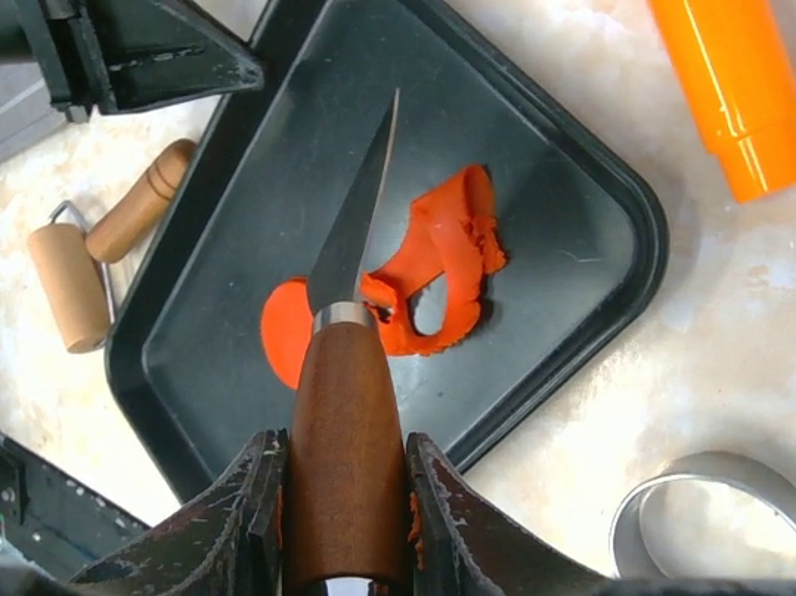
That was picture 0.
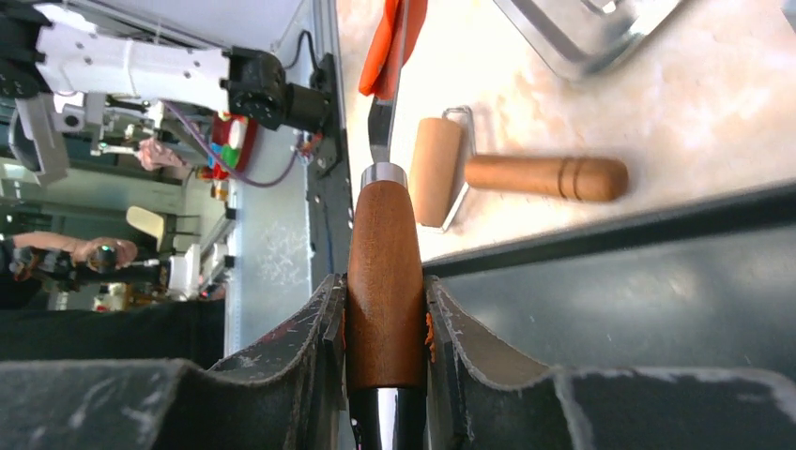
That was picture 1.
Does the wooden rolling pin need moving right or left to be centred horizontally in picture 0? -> Right.
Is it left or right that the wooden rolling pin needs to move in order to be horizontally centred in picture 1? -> Left.
